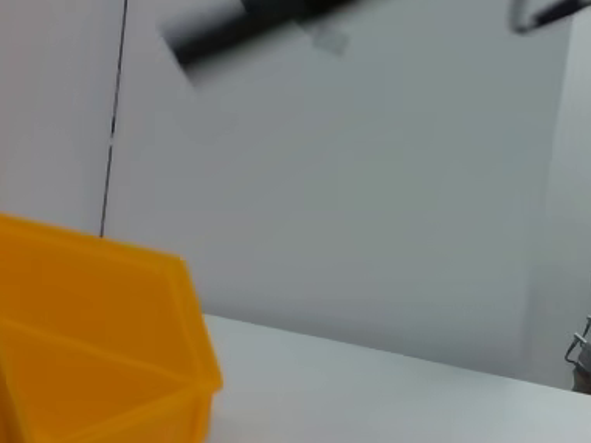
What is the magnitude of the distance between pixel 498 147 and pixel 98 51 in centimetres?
36.3

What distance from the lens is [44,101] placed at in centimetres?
76.8

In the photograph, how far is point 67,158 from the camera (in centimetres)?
81.8

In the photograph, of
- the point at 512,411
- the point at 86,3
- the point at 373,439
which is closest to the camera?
the point at 373,439

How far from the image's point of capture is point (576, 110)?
93.41 inches

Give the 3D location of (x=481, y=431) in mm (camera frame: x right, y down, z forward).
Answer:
(128, 145, 661)

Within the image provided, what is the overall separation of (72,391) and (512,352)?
43.2cm

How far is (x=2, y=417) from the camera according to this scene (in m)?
0.39

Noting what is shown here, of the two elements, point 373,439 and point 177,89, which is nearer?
point 373,439

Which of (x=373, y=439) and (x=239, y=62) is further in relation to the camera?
(x=239, y=62)

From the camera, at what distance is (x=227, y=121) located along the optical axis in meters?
0.86

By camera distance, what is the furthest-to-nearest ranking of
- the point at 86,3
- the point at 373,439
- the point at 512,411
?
the point at 86,3 → the point at 512,411 → the point at 373,439

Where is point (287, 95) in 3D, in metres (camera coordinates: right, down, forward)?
(-0.007, -0.114, 0.845)

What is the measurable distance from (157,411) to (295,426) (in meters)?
0.19

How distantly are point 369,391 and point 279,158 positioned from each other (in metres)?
0.24

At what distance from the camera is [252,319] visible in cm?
87.3

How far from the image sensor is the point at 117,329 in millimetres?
522

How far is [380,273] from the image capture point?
845 millimetres

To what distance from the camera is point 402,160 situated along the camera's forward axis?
0.83 m

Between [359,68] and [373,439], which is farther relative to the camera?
[359,68]

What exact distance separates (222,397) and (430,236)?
0.871 ft

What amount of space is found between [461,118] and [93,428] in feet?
1.62

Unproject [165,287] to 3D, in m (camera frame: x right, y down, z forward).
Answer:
(-0.069, 0.035, 0.505)
